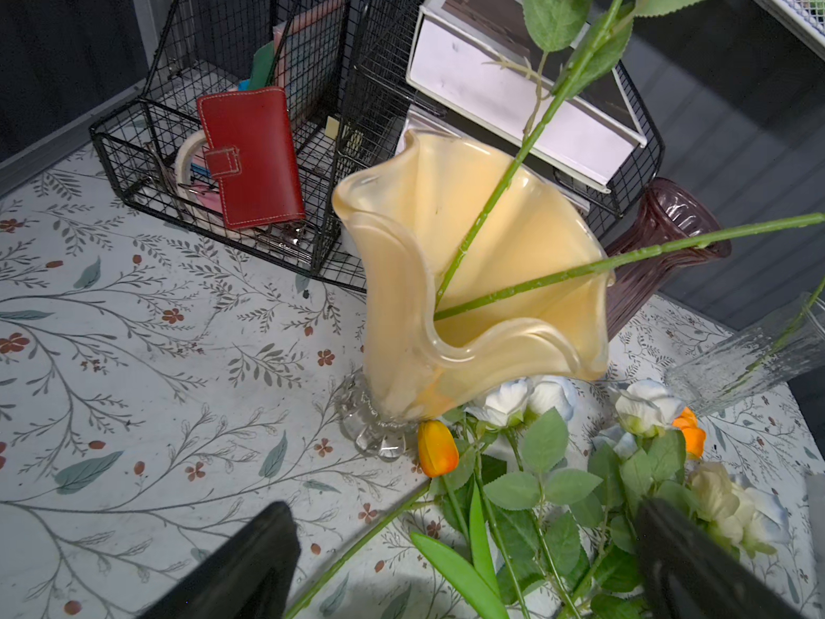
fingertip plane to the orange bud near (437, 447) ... 16 cm
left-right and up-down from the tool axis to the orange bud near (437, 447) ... left 2 cm / down 14 cm
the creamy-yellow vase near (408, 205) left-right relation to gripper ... left
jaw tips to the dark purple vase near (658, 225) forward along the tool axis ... 26 cm
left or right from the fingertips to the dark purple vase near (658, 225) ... right
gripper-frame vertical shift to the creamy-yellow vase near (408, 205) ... up 5 cm
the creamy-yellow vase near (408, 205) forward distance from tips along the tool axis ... 13 cm
